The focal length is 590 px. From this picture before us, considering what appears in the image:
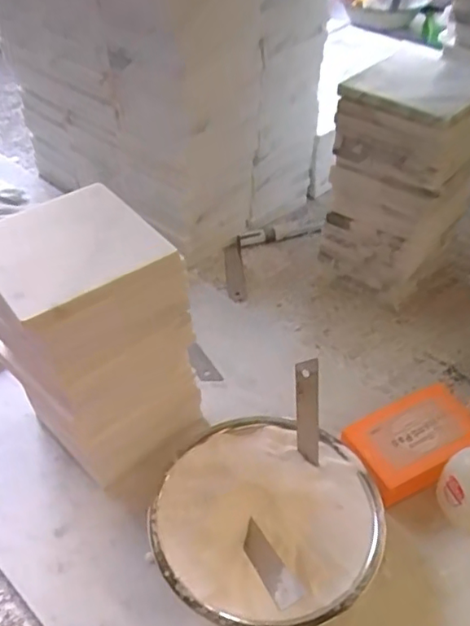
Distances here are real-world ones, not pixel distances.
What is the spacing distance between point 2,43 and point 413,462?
2.094 ft

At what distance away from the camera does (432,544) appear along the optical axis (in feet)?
1.31

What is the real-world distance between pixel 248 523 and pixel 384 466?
0.11 meters

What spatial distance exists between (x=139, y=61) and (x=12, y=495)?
0.40m

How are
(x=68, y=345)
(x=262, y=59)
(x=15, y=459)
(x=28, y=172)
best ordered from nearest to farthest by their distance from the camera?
(x=68, y=345)
(x=15, y=459)
(x=262, y=59)
(x=28, y=172)

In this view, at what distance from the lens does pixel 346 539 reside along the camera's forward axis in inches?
14.77

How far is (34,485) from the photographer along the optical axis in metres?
0.44

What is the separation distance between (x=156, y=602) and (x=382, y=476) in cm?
17.6

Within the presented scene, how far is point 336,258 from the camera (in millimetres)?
606

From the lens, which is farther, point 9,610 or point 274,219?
point 274,219

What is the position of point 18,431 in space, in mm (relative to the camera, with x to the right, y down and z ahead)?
(-177, 97, 477)

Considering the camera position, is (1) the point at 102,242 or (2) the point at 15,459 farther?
(2) the point at 15,459

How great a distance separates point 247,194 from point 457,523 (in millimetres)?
406

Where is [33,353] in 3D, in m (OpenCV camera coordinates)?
(-0.124, 0.025, 0.362)

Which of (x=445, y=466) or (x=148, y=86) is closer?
(x=445, y=466)

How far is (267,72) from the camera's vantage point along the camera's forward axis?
58.7 centimetres

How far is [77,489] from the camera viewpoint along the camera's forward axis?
1.457 ft

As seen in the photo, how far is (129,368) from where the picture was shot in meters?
0.38

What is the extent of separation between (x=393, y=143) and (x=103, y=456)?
345 millimetres

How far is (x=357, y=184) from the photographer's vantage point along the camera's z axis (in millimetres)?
548

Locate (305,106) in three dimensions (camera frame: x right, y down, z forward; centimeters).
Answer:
(7.8, -22.7, 66.1)

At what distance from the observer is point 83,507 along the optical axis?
0.43m

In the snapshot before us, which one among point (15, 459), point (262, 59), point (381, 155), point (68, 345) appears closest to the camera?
point (68, 345)
